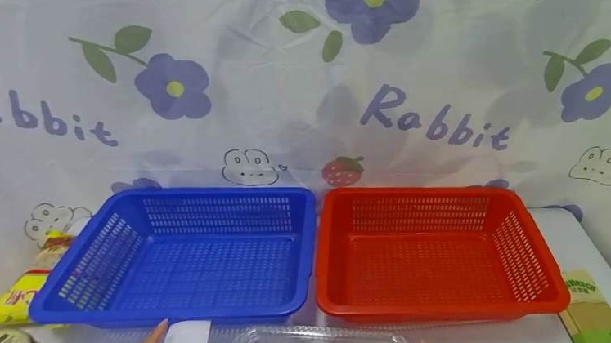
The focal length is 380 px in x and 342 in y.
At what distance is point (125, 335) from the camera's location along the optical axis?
60.3 cm

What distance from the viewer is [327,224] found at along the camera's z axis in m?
0.604

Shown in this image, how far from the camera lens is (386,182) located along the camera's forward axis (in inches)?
26.09

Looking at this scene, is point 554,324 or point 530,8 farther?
point 554,324

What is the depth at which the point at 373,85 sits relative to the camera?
53.9 cm

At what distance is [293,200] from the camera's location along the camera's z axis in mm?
683

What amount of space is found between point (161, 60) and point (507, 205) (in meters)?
0.598

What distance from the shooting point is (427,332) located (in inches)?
21.14

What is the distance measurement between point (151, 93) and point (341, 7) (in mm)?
305

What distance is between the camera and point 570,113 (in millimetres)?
548

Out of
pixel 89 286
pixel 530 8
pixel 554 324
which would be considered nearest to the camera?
pixel 530 8

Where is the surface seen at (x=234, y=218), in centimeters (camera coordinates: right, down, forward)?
(-12.7, 9.7, 72.5)

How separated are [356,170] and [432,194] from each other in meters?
0.143

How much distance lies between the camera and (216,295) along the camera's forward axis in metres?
0.631

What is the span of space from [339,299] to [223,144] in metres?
0.334

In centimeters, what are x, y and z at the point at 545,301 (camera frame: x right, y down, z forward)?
(33.1, 20.0, 47.0)

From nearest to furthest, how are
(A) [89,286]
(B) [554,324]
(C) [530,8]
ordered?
(C) [530,8], (B) [554,324], (A) [89,286]

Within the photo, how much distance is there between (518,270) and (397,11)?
470 millimetres

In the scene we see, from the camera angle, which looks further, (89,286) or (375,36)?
(89,286)

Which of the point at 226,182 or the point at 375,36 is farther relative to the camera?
the point at 226,182

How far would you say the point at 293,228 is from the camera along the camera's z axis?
717 millimetres

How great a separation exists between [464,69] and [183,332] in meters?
0.522

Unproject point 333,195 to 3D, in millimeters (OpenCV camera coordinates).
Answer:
(48, 46, 645)
